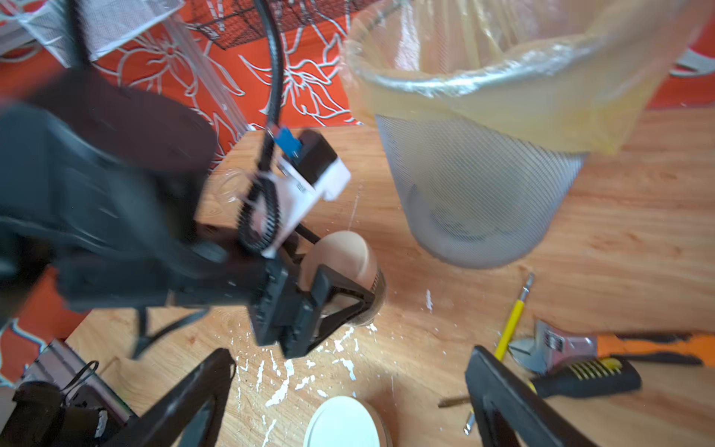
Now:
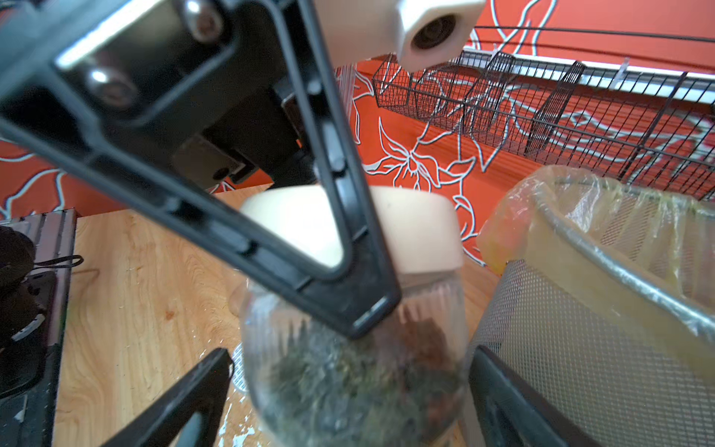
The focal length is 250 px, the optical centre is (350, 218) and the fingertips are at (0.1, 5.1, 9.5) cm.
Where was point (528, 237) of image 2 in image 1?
[360, 94]
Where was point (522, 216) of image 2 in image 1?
[352, 81]
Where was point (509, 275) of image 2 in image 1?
[381, 127]
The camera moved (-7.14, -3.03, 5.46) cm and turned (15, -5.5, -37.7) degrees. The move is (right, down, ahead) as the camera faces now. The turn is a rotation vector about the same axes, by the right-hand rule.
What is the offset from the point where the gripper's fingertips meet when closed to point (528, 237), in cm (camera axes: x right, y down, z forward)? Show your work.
Match in image 1: (360, 94)
Lens distortion: small
Without the rotation = (360, 94) rotated by (-15, 5.5, 37.7) degrees = (431, 198)
Shift in x = 431 - 528 = -97 px
Pixels from centre = 431 - 350 = 81 px
Depth = (focal length * move right - pixels from centre * move ahead) / shift = (250 * (-7.14) - 81 * 5.46) / (-97) = (-1785 - 442.26) / (-97) = -2227.26 / (-97) = 23.0 cm
Right of the camera ~ 16.5 cm
Down from the camera ~ 1.6 cm
From the fingertips = (right, down, depth) - fingertips = (16.5, 1.6, 23.0) - (0.1, 5.1, 9.5) = (16.4, -3.5, 13.5) cm
Between the fingers? no
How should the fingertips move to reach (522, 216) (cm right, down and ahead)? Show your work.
Match in image 1: (352, 81)
Lens distortion: small, but non-square pixels can throw off triangulation
Depth by eye ~ 22.6 cm
Right of the camera = (x - centre x) * depth / focal length = (522 - 350) * 22.6 / 250 = 15.5 cm
Down from the camera = (y - centre y) * depth / focal length = (216 - 218) * 22.6 / 250 = -0.2 cm
From the fingertips = (right, down, depth) - fingertips = (15.5, -0.2, 22.6) - (0.1, 5.1, 9.5) = (15.4, -5.3, 13.1) cm
Between the fingers? no
